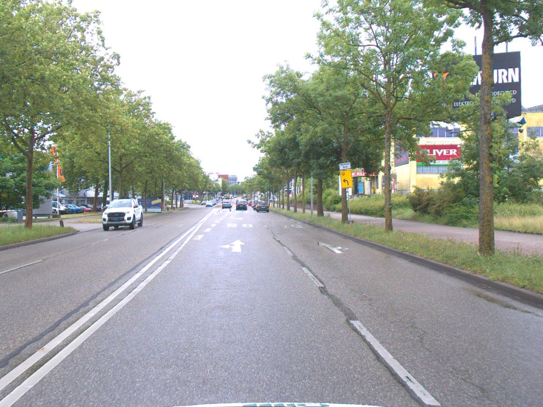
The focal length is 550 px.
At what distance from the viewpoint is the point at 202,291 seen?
940 cm

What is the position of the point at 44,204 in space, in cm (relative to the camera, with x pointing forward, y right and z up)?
(4284, -1795, -4)

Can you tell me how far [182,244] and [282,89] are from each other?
1187cm

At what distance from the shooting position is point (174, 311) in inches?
303

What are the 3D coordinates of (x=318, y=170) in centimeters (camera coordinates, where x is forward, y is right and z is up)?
(3714, 314, 214)

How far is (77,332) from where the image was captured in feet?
21.2

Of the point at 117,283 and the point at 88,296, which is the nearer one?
the point at 88,296

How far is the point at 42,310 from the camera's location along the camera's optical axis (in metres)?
7.82

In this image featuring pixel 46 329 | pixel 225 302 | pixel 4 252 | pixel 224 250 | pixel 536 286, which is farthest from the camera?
pixel 4 252

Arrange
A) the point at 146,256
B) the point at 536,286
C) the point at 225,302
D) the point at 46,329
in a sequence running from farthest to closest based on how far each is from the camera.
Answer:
the point at 146,256 > the point at 536,286 > the point at 225,302 > the point at 46,329

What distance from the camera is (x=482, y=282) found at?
437 inches

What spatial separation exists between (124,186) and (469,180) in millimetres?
47555

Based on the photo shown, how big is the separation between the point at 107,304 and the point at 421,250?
1028 centimetres

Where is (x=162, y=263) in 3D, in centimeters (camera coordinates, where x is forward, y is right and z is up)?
(1359, -272, -143)

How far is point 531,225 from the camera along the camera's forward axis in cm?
2253

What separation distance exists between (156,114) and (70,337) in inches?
2348

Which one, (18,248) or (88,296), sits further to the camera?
(18,248)

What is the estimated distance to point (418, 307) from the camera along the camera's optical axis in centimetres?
838

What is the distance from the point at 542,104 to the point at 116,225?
2457 inches

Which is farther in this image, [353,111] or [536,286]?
[353,111]

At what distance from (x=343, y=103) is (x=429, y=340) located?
22.3 metres

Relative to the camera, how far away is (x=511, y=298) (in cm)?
927

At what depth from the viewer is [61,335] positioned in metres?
6.19
